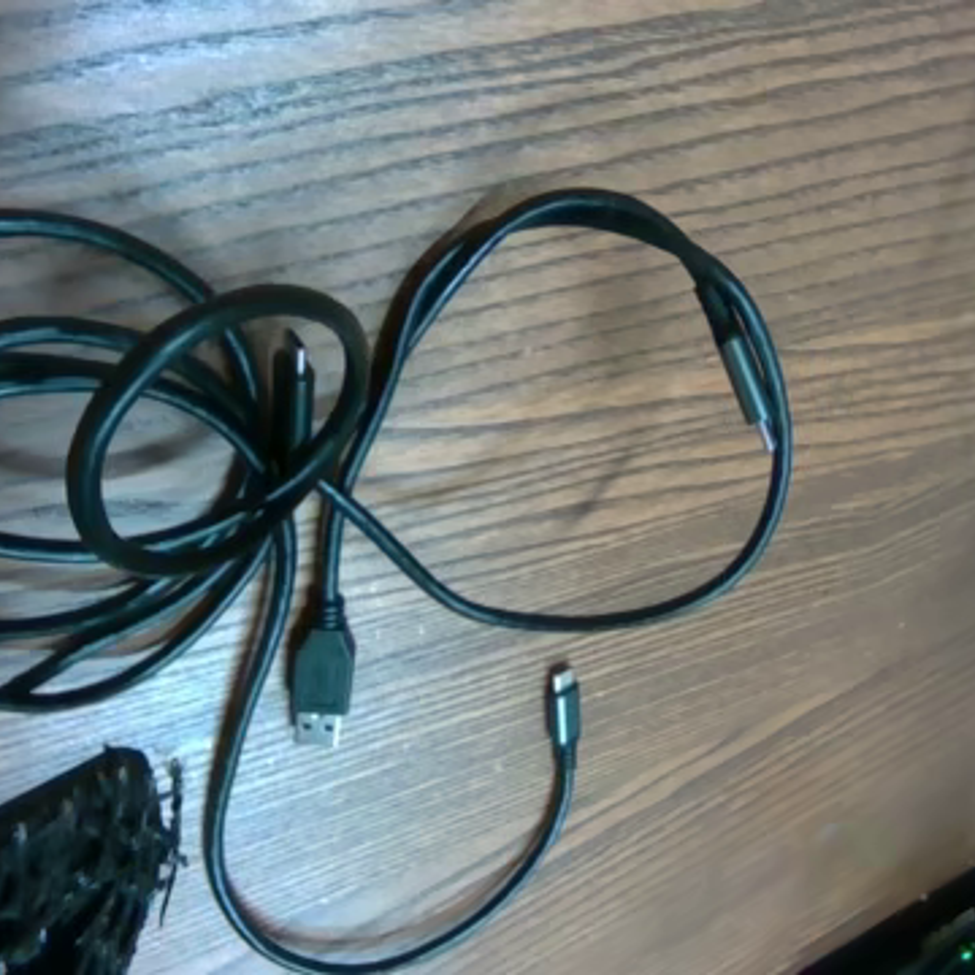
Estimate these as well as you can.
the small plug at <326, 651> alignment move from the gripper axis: left by 74 mm, then down by 74 mm
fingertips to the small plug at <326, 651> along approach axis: 127 mm
